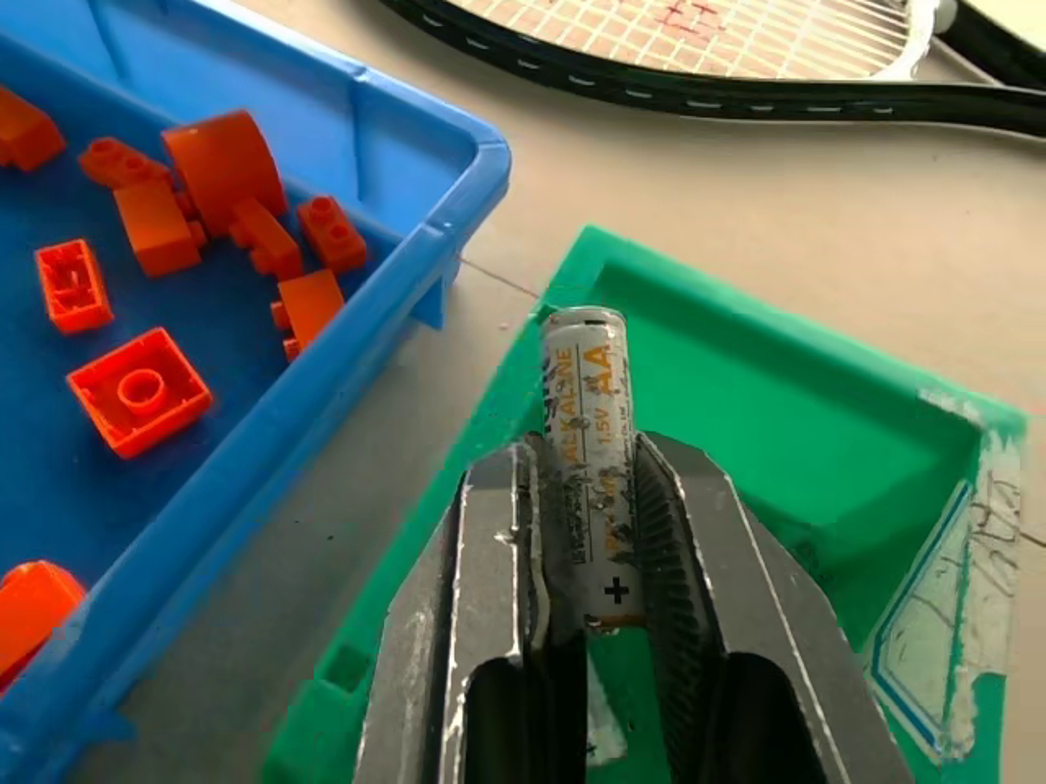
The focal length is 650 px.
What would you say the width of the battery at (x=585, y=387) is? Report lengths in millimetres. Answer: 11
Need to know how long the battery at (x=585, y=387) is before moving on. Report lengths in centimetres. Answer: 4.7
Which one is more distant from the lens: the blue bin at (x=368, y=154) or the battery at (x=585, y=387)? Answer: blue bin
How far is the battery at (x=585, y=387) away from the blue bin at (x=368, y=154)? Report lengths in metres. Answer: 0.162
